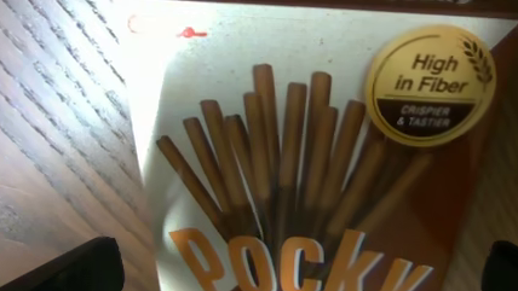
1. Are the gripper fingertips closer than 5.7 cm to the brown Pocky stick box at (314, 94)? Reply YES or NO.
YES
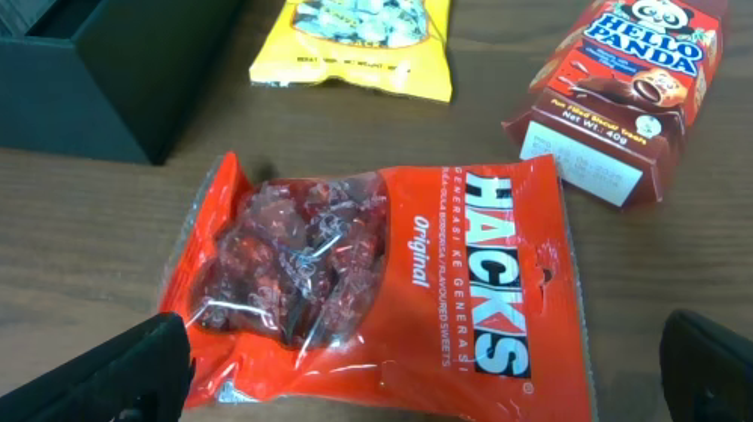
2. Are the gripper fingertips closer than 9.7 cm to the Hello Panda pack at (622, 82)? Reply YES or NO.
NO
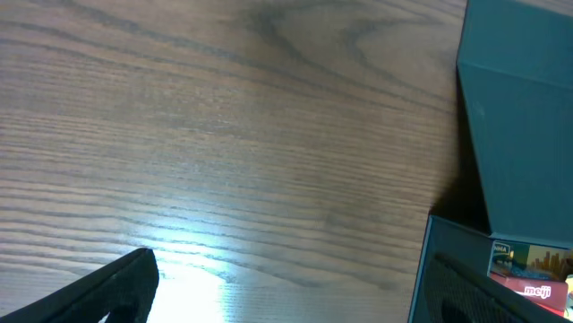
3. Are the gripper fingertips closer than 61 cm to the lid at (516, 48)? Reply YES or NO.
YES
